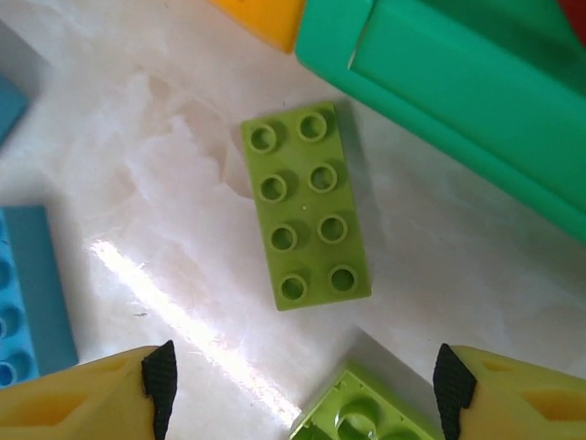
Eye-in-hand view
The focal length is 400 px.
Q1. Report the depth value at the light green brick @ (305, 207). [millimeters] Reply in plain English.
A1. I'd say 129 millimeters.

Q2. Report the depth value at the spot at (407, 74). [millimeters] Reply in plain English.
A2. I'd say 92 millimeters.

Q3. Report the depth value at the spot at (363, 84). [millimeters] Reply in plain English.
A3. I'd say 98 millimeters.

Q4. Report the depth value at the spot at (171, 252). [millimeters] Reply in plain English.
A4. I'd say 149 millimeters.

